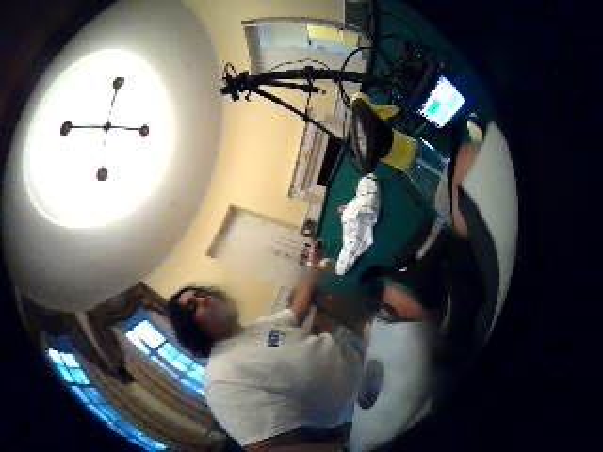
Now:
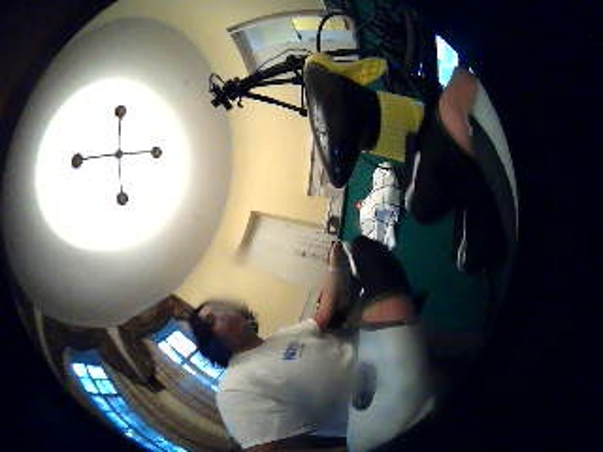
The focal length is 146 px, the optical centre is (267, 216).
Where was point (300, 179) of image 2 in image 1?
[283, 180]
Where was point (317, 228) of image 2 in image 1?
[293, 230]
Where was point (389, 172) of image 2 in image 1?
[374, 182]
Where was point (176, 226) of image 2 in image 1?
[151, 211]
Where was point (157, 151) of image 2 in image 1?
[145, 130]
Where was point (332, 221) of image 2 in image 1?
[309, 224]
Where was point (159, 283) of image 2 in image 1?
[129, 269]
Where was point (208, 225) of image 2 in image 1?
[184, 213]
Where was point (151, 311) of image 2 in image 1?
[119, 298]
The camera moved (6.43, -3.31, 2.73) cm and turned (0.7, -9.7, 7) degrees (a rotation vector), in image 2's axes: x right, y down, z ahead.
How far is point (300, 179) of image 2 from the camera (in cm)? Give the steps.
Match in image 1: (283, 180)
Lens distortion: small
Without the rotation = (283, 180) rotated by (-0.7, 9.7, -7) degrees = (304, 178)
Disparity in x = 304 - 300 = 4 px, too small to triangulate
Depth ≈ 349.5 cm
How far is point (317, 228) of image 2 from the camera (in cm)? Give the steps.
Match in image 1: (293, 230)
Lens distortion: small
Without the rotation = (293, 230) rotated by (-0.7, 9.7, -7) degrees = (321, 228)
Disparity in x = 321 - 317 = 4 px, too small to triangulate
Depth ≈ 351.0 cm
